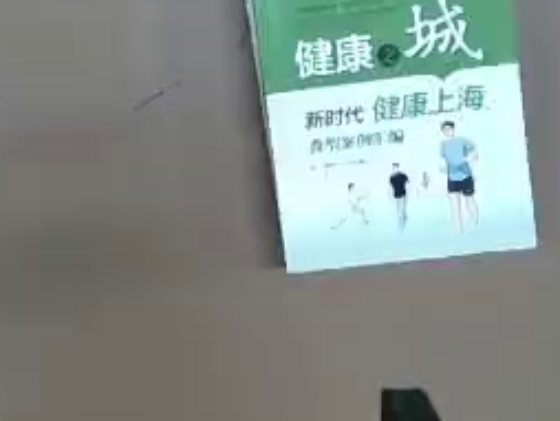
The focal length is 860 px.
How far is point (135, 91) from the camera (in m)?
0.626
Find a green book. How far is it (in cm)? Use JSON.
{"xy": [384, 36], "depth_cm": 57.6}
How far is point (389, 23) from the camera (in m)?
0.575
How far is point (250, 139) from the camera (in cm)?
62.6
